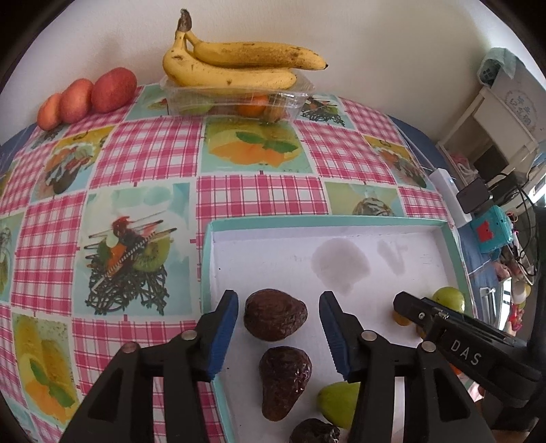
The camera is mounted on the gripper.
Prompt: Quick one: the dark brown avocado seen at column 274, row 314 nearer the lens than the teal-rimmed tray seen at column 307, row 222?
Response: Yep.

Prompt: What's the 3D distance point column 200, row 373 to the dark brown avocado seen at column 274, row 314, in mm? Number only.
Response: 60

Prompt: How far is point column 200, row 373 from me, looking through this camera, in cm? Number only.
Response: 6

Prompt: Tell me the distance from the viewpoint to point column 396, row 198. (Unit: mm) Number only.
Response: 228

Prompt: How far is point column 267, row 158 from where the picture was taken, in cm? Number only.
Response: 20

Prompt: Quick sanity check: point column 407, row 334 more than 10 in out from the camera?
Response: Nope.

